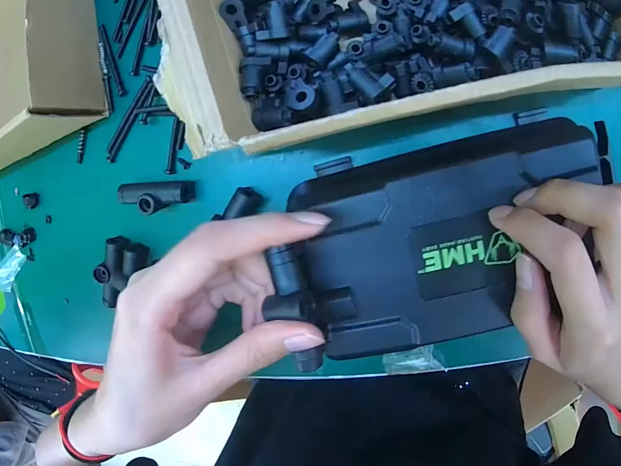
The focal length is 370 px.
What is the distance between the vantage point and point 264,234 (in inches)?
5.41

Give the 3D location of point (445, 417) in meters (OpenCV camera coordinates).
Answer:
(0.121, 0.153, 0.274)

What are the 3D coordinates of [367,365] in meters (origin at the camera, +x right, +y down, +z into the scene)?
(0.038, 0.081, 0.219)

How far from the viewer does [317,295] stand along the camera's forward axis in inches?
7.07

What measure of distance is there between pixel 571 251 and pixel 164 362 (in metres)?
0.16

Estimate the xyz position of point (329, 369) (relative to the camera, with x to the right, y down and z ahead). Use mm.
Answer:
(14, 85, 223)

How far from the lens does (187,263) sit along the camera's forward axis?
133 mm

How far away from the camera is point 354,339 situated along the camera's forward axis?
0.18 m

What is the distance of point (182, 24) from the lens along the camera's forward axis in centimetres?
14.0

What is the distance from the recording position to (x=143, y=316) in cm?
13.2

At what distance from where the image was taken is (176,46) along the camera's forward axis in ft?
0.46

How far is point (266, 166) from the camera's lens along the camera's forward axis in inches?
8.04

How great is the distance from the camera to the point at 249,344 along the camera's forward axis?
5.74 inches

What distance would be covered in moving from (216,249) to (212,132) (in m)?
0.05
